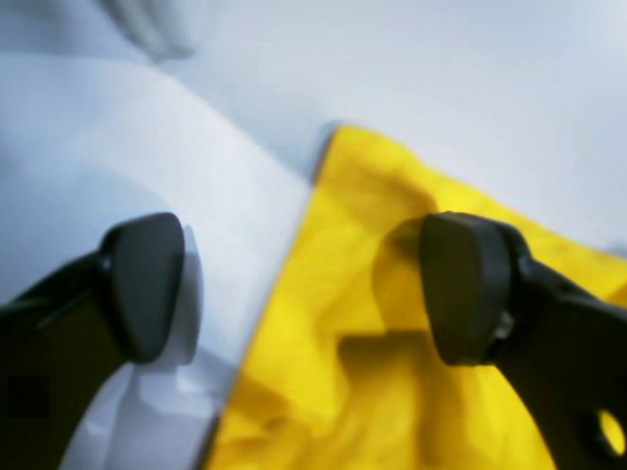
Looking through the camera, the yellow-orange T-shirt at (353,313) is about 4.6 inches away.
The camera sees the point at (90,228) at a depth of 4.8 inches.
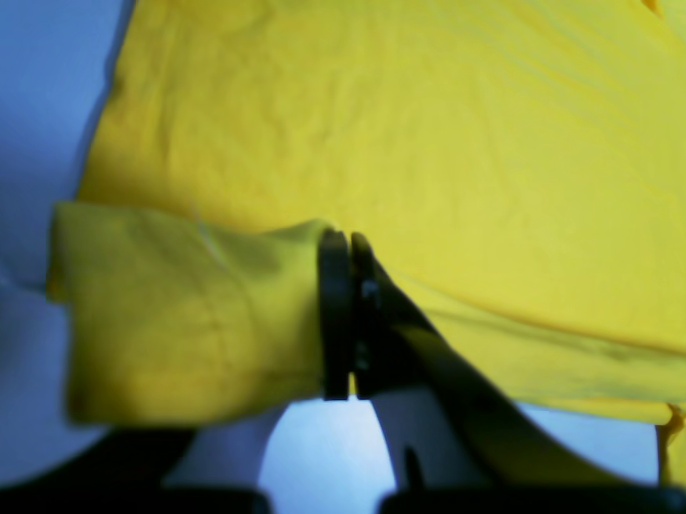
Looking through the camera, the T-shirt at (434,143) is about 10.5 inches away.
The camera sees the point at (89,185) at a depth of 6.7 inches.
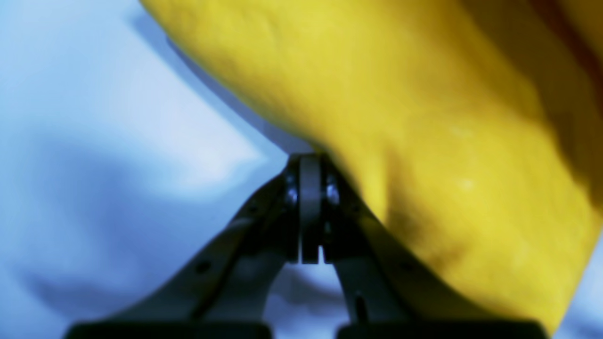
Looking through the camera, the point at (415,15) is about 4.1 inches away.
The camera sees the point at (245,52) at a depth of 4.0 inches.
